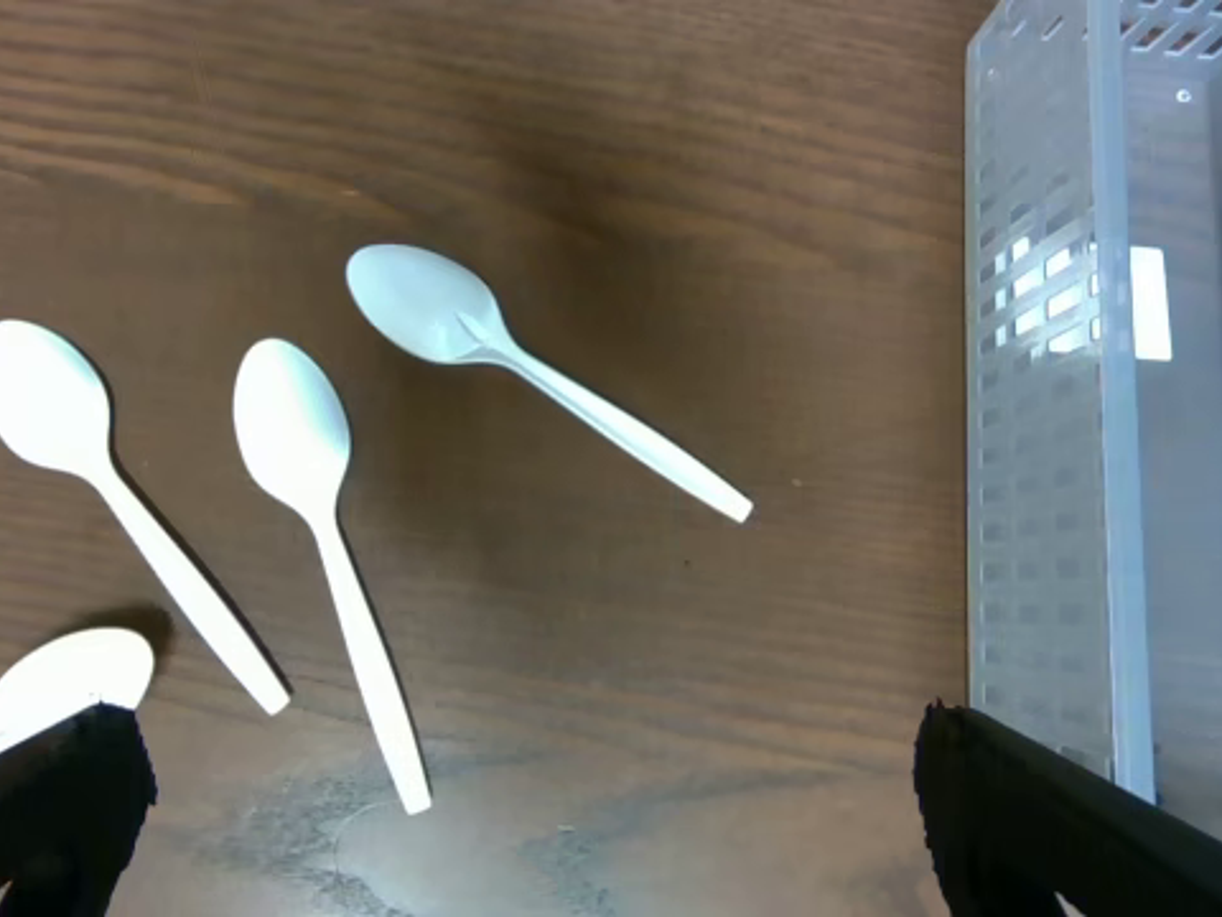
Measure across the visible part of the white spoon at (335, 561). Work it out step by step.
Physical span: about 16.8 cm
Endpoints: (263, 343), (419, 812)
Span in the image = sqrt((419 - 263)^2 + (812 - 343)^2) = 494 px
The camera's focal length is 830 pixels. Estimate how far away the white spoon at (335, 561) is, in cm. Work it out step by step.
Distance from the camera = focal length * physical span / span in the image = 830 * 16.8 / 494 = 28.2 cm
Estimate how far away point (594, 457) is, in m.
0.294
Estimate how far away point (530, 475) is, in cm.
29.1
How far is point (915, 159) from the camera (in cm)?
32.1
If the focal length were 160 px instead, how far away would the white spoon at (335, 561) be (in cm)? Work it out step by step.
Distance from the camera = focal length * physical span / span in the image = 160 * 16.8 / 494 = 5.4 cm
